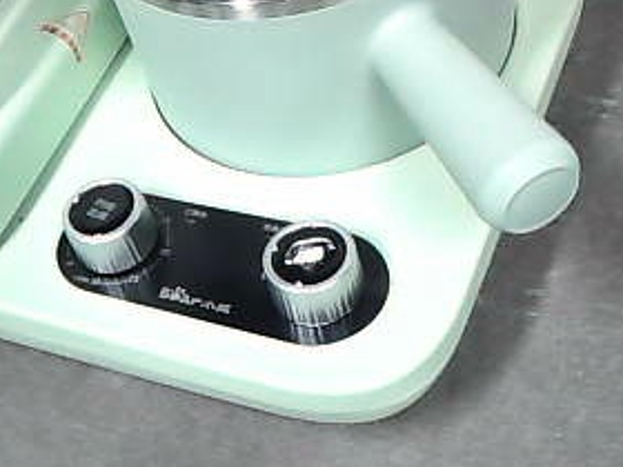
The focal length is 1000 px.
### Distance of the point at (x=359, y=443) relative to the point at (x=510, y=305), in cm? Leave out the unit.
8.4

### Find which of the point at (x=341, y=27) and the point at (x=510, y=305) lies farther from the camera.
point at (x=510, y=305)

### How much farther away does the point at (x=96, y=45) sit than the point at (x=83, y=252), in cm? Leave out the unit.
6.7

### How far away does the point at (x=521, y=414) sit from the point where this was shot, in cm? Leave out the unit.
38.4

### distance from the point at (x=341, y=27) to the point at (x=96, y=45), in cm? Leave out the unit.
14.7

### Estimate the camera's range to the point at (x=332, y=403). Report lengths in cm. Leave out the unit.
34.7

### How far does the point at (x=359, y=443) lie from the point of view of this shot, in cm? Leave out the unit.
38.5

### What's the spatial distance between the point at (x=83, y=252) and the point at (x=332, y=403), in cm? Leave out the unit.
11.3

